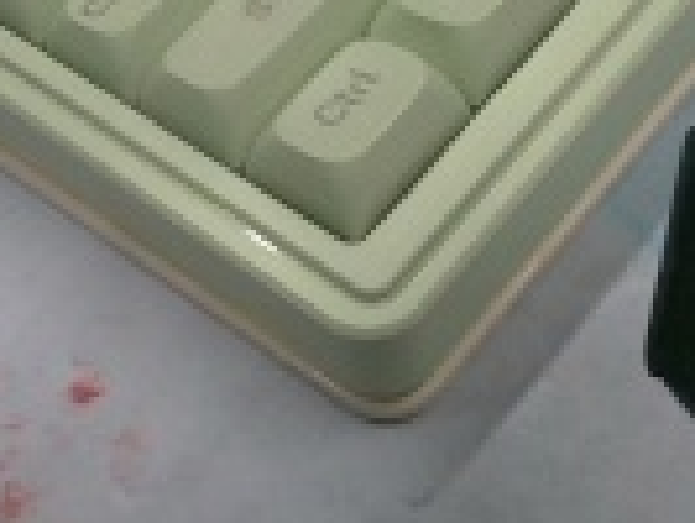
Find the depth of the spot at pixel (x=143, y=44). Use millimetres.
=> about 146 millimeters
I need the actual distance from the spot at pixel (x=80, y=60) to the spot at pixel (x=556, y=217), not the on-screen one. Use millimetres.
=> about 65 millimeters
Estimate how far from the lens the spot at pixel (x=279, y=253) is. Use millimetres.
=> about 135 millimeters
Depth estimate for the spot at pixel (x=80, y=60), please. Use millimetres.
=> about 150 millimeters
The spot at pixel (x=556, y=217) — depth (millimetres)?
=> about 147 millimeters
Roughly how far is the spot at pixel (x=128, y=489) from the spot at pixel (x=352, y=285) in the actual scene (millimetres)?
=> about 42 millimeters
